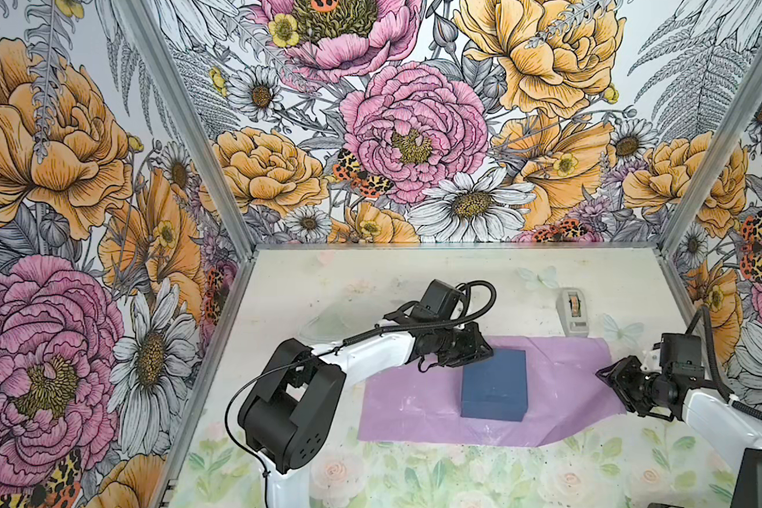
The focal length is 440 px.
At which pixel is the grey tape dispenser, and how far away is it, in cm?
(571, 301), 106.1 cm
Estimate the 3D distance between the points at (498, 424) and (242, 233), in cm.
85.1
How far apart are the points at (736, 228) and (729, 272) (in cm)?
10.3
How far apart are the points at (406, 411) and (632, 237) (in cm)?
83.8
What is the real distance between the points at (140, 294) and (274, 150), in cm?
44.2
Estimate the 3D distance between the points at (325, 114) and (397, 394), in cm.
64.4
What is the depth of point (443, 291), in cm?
75.2
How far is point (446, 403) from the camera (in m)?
0.94
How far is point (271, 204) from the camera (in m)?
1.19
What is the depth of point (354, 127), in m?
1.02
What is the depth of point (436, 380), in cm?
97.1
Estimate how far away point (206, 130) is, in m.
1.02
